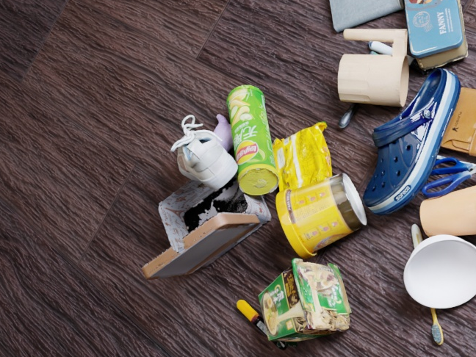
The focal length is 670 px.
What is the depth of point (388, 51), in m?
1.14
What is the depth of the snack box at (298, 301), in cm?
107.0
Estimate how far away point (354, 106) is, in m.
1.15
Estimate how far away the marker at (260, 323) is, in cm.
114.7
